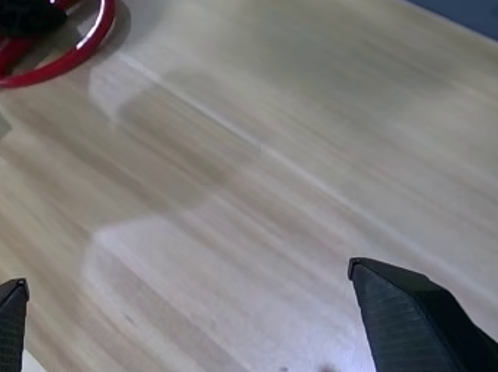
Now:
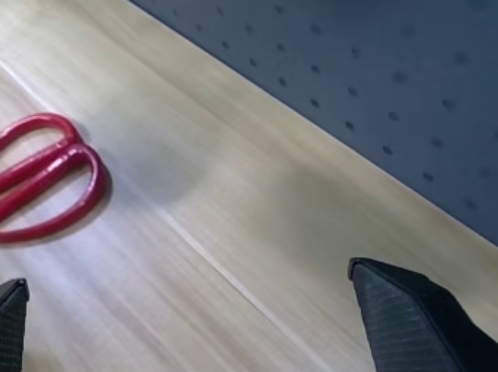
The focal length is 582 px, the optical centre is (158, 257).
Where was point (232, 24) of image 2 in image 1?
out of view
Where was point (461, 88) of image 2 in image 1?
out of view
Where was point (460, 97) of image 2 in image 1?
out of view
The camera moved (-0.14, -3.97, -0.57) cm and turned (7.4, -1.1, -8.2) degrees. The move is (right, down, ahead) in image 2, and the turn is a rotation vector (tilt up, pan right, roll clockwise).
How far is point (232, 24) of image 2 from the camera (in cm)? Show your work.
Same point in image 1: out of view, so can't triangulate
Estimated depth ≈ 31.4 cm
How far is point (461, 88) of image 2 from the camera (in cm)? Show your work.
Same point in image 1: out of view, so can't triangulate
Estimated depth ≈ 21.6 cm
